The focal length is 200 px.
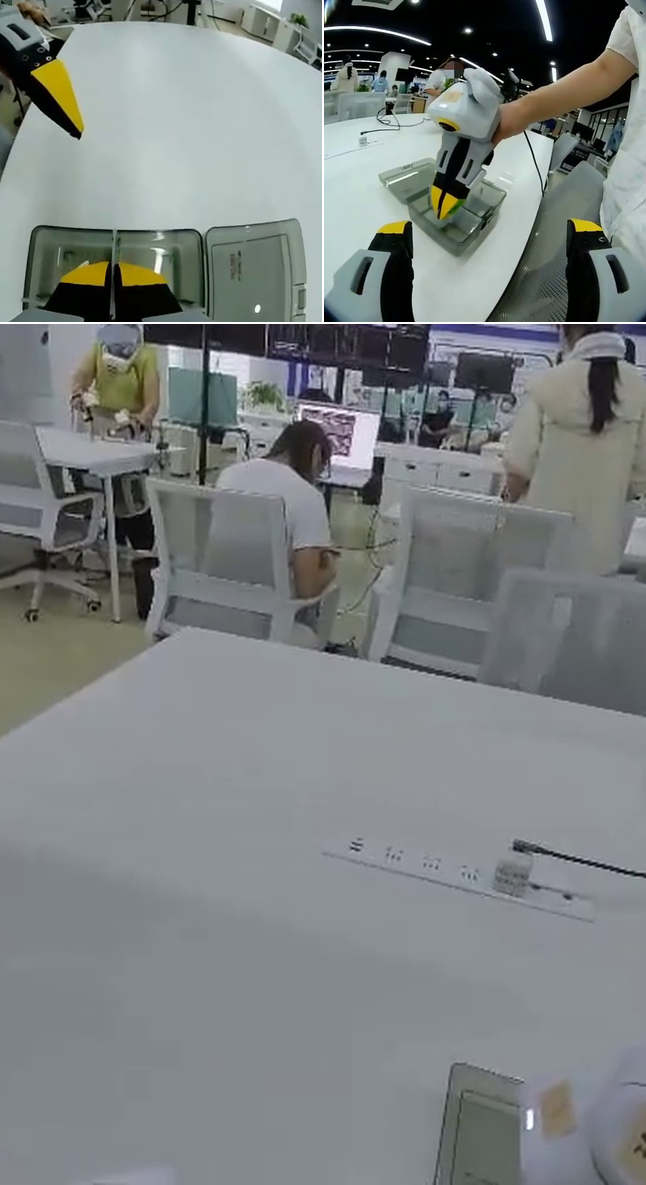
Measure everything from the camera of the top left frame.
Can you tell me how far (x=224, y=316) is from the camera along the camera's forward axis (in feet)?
0.361

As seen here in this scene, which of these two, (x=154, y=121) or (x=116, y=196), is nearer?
(x=116, y=196)

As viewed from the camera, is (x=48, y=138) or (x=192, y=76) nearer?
(x=48, y=138)

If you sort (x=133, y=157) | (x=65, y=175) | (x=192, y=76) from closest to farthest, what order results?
(x=65, y=175)
(x=133, y=157)
(x=192, y=76)

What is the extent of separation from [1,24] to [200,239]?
0.209m

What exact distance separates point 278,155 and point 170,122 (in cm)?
16.4

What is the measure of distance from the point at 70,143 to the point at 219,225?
0.605 ft

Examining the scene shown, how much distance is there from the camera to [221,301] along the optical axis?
0.115 metres

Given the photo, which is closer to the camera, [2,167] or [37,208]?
[37,208]

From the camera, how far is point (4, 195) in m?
0.158

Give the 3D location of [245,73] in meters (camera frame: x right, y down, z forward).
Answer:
(0.196, -0.192, 0.379)

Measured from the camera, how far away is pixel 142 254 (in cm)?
15.2

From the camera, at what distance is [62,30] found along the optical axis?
0.973 m

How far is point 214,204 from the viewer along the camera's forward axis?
0.629 feet

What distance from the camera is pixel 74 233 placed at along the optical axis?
0.371 ft

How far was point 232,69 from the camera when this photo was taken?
377 mm

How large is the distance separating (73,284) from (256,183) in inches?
8.37

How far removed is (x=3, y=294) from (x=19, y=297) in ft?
0.060

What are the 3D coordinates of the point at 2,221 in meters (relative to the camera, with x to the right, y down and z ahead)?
(-0.155, 0.061, 0.142)

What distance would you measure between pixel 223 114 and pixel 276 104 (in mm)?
154

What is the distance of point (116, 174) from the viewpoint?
19.5 cm

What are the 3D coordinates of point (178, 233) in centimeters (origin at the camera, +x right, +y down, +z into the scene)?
(1.3, 4.8, 12.5)

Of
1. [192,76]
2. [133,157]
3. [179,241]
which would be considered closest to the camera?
[179,241]
